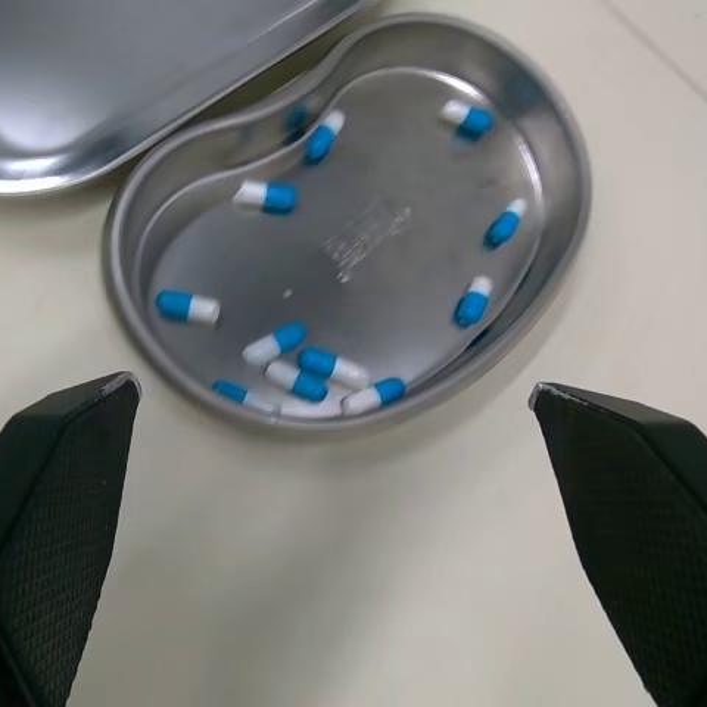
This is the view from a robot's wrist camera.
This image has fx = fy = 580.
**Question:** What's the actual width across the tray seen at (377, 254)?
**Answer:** About 11.0 cm across.

